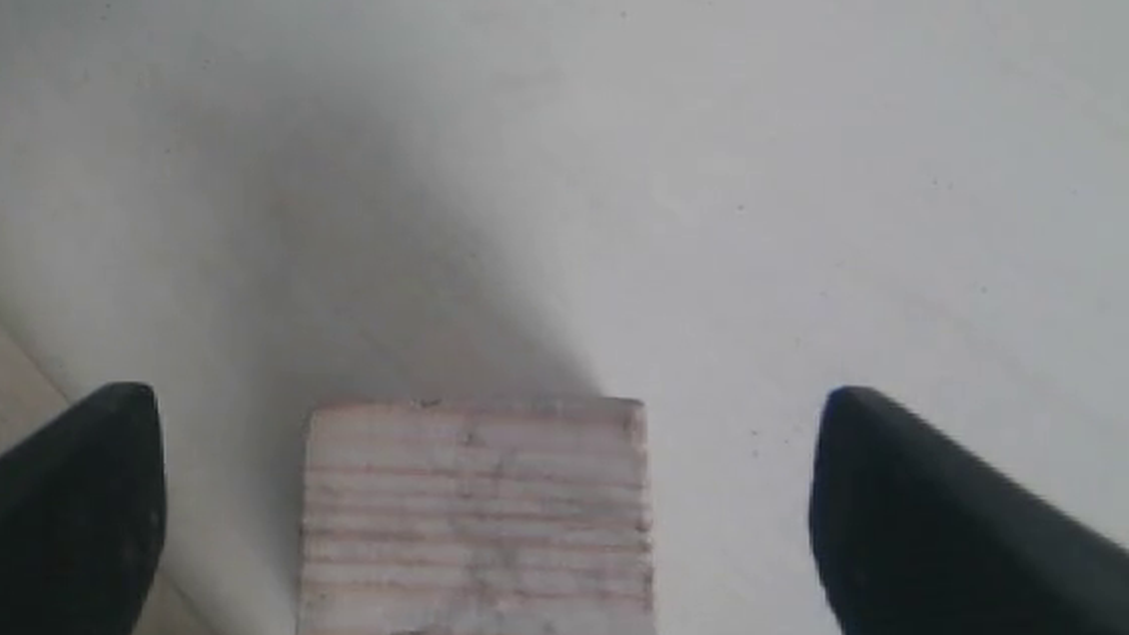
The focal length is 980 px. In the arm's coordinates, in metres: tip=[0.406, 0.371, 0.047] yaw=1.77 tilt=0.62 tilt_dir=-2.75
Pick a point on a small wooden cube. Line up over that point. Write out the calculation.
Small wooden cube: pixel (478, 566)
Going straight down, the gripper lands at: (500, 444)
Offset right in the image ≈ -0.002 m
Offset up in the image ≈ -0.016 m
Image right, in the arm's axes = (cos(yaw), sin(yaw)) = (cos(1.77), sin(1.77)) = (-0.198, 0.980)
Image up, in the arm's axes = (-sin(yaw), cos(yaw)) = (-0.980, -0.198)
Move = offset right · image right + offset up · image up = -0.002 · (-0.198, 0.980) + (-0.016) · (-0.980, -0.198) = (0.016, 0.001) m
New position = tip + move = (0.406, 0.371) + (0.016, 0.001) = (0.422, 0.372) m
Length of the move = √(0.016² + 0.001²) = 0.016 m
Already lined up (within 0.02 m)? 0.016 < 0.02, so yes
